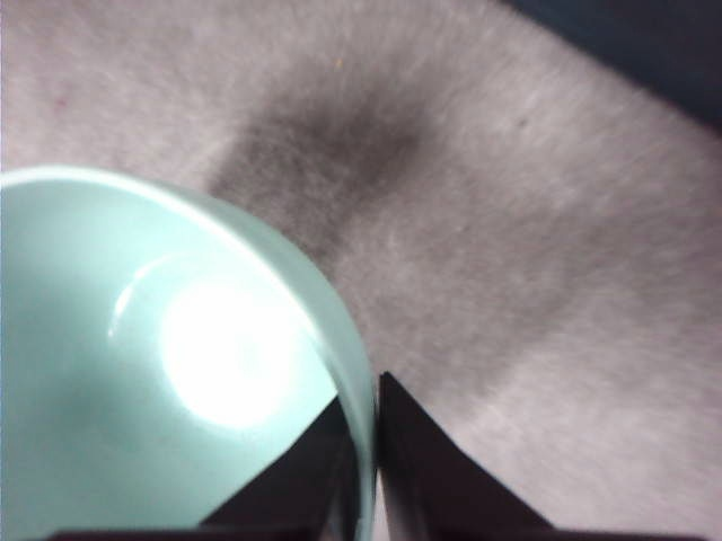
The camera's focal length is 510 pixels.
How much distance separates the camera from the mint-teal bowl seen at 170,372 (cm)? Digits only. 16.6
How much distance separates the camera from the spot at 25,263 (cm)? Digits only. 13.0
How much distance separates the camera from the spot at 335,333 (cm)? Digits only. 9.7
